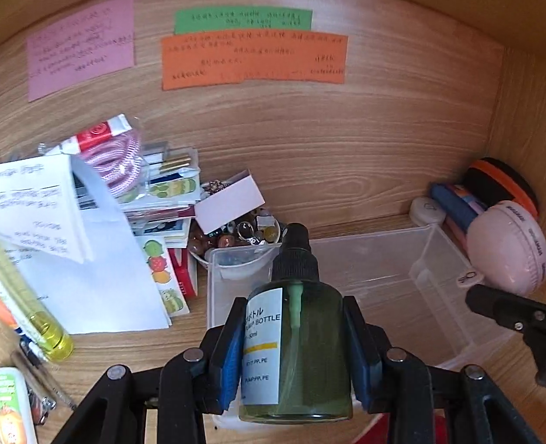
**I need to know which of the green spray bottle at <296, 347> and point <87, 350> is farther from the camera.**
point <87, 350>

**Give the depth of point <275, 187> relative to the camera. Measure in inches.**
13.6 inches

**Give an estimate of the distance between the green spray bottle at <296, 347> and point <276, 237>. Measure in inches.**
8.5 inches

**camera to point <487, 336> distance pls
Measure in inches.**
7.0 inches

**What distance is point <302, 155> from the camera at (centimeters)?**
33.0 centimeters

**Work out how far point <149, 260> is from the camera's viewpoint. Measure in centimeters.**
22.3 centimeters

